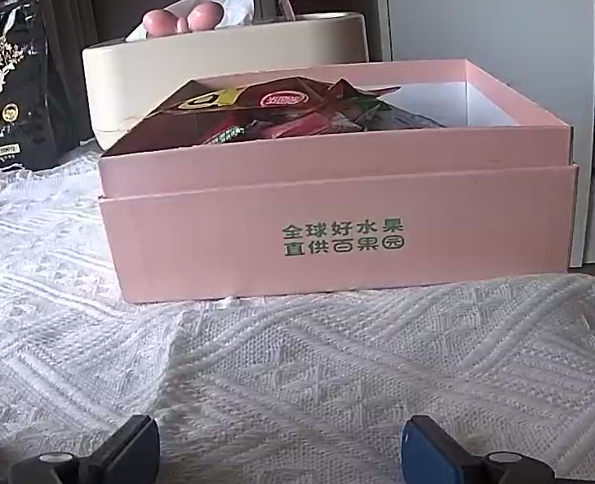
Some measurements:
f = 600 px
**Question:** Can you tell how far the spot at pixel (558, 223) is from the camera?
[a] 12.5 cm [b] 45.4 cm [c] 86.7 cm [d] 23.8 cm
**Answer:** [d] 23.8 cm

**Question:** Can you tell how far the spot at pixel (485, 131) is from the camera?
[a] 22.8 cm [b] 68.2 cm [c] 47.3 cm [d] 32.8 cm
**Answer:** [a] 22.8 cm

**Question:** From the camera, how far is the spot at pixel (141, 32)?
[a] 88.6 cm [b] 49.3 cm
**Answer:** [b] 49.3 cm

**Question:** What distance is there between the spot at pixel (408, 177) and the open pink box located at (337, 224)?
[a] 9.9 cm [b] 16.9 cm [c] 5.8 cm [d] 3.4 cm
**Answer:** [d] 3.4 cm

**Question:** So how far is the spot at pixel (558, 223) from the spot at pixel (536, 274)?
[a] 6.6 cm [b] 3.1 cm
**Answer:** [b] 3.1 cm

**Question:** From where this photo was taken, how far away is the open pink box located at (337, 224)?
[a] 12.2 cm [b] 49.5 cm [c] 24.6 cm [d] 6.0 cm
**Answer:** [c] 24.6 cm

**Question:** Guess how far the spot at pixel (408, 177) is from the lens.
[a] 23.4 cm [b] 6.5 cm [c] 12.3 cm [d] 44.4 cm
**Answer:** [a] 23.4 cm

